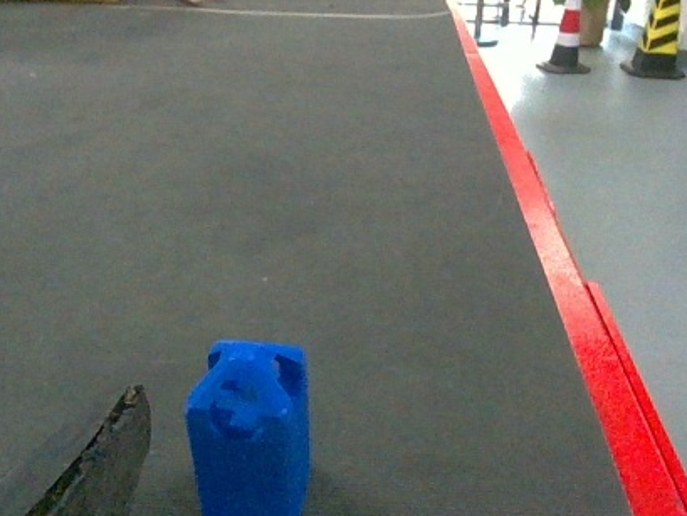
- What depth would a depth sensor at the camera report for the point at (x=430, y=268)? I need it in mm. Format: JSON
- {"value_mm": 541}
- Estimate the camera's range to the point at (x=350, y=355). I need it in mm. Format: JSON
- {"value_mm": 441}
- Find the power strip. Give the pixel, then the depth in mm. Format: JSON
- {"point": null, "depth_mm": null}
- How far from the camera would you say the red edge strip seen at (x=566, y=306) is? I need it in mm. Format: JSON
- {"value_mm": 498}
